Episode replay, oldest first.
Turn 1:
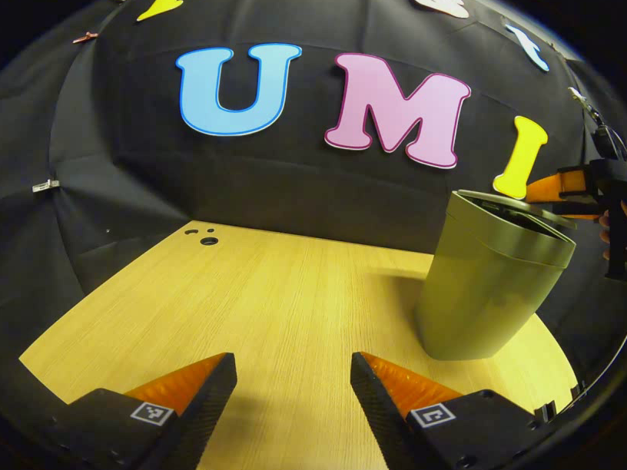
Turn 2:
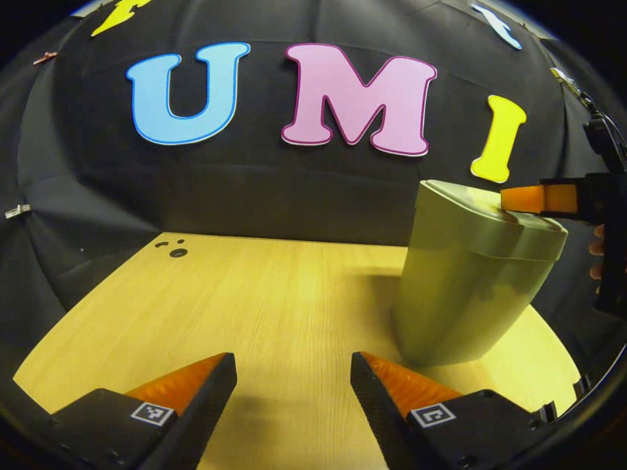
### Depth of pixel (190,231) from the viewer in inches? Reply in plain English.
Its depth is about 27.0 in.

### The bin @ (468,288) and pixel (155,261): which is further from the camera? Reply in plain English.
Pixel (155,261) is farther.

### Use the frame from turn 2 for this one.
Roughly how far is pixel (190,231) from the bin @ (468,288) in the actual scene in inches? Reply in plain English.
I get 28.3 in.

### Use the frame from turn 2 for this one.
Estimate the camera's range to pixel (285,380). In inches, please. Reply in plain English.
Somewhere near 11.9 in.

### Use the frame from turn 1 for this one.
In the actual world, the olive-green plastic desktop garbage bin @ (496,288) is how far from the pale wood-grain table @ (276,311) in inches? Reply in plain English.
They're about 15.1 in apart.

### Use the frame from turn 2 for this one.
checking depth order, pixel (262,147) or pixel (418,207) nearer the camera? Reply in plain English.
Pixel (418,207) is closer to the camera.

